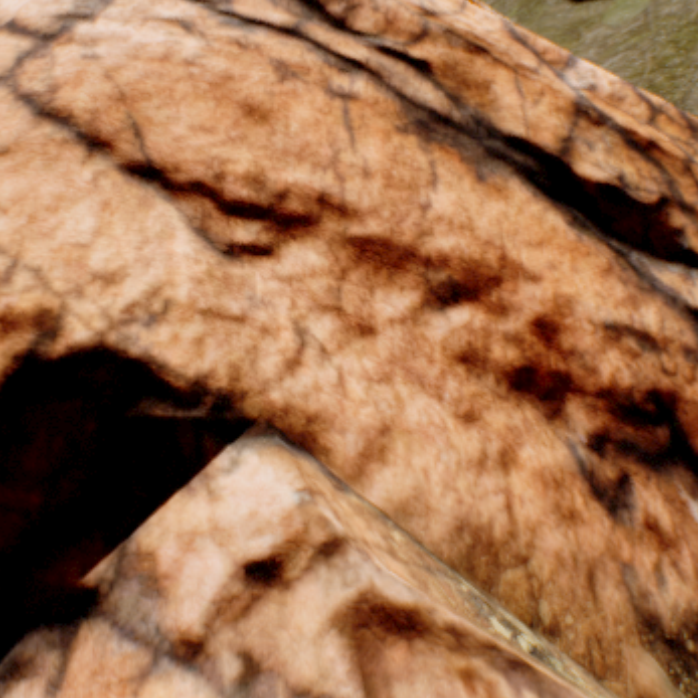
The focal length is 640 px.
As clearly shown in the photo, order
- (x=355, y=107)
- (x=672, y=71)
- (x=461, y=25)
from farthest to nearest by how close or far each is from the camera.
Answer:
(x=672, y=71)
(x=461, y=25)
(x=355, y=107)

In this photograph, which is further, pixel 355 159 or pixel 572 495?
pixel 355 159

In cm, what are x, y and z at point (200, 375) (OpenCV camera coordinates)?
(-92, 14, 393)

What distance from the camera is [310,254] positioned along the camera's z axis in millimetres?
5040

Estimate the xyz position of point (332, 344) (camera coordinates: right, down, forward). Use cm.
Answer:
(-13, -5, 465)

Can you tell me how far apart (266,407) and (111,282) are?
1.26 meters

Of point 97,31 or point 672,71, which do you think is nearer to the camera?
point 97,31

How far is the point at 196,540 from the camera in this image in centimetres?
347

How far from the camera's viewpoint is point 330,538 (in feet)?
10.7

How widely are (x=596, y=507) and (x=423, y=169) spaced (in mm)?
3089

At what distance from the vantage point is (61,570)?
3583 mm

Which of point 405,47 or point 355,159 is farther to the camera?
point 405,47

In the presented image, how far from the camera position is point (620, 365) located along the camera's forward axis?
6.10 metres

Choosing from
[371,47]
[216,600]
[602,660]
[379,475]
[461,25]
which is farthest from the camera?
[461,25]

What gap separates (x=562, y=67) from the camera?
26.8ft

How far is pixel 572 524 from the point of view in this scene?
5.07 metres

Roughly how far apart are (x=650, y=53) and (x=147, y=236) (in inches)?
432

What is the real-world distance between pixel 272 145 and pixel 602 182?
3783 mm

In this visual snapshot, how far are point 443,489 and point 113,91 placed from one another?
3.88 meters

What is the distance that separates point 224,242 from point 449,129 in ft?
9.75

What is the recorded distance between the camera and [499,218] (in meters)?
6.17

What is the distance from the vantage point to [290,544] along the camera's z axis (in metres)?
3.29

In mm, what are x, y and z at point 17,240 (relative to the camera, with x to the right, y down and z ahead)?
(-2083, -679, 3743)
